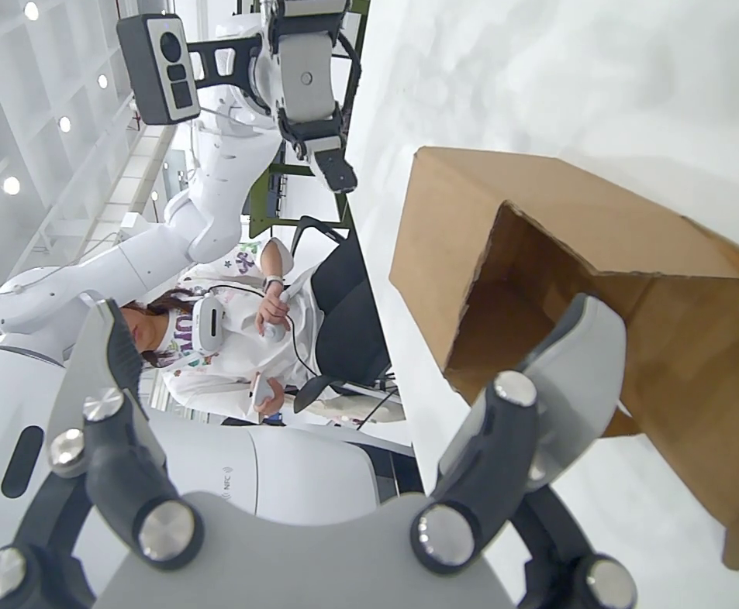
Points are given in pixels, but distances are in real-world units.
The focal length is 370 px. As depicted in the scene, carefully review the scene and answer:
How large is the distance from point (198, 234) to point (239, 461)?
0.355 meters

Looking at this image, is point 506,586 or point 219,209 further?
point 219,209

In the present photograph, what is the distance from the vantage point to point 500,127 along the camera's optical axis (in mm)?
252

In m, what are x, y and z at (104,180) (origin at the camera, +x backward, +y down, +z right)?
(-5.502, -2.081, -4.468)

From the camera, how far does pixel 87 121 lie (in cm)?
507.1

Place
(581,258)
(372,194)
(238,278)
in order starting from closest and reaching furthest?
(581,258) < (372,194) < (238,278)

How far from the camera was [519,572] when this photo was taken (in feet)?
0.830

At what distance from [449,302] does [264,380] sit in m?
0.938

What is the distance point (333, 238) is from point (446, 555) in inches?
43.06

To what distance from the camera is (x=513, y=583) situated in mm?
259

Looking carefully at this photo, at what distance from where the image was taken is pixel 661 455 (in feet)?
0.524

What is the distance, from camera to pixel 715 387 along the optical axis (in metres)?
0.139

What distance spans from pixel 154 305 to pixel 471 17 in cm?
98.4

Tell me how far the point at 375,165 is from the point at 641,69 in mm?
379

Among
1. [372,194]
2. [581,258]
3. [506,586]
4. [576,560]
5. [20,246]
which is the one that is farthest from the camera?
[20,246]

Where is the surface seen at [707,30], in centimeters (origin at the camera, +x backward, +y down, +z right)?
(-12.8, -10.1, 12.7)

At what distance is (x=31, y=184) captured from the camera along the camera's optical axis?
419.4 cm

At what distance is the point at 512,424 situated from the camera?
0.076 metres

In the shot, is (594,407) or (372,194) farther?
(372,194)

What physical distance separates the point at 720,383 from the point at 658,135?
10.0 cm

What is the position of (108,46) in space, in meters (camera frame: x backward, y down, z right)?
(-5.122, -4.283, -4.319)

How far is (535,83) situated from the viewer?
21.8 cm

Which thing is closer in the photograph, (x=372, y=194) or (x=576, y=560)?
(x=576, y=560)
